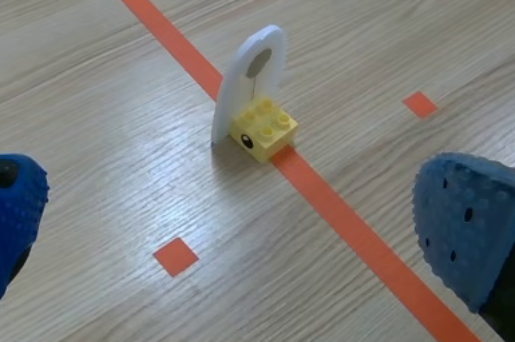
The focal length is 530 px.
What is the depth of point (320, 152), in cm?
36.3
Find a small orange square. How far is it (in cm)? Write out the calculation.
Pixel: (177, 258)
Edges: (163, 267), (188, 247)
Apparent span = √((188 - 163)² + (267 - 247)²) = 32 px
Real span ≈ 1.9 cm
Depth = focal length × real span / apparent span = 530 × 1.9 / 32 = 31.5 cm
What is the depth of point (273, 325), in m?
0.297
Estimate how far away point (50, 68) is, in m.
0.405
